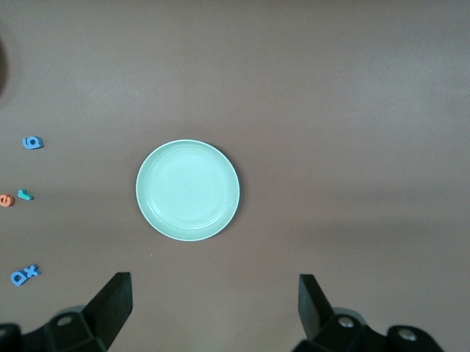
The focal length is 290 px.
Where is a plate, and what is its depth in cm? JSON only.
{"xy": [186, 185], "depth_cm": 55.9}
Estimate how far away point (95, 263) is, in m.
0.603
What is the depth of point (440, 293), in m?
0.580
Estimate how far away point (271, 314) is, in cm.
60.5
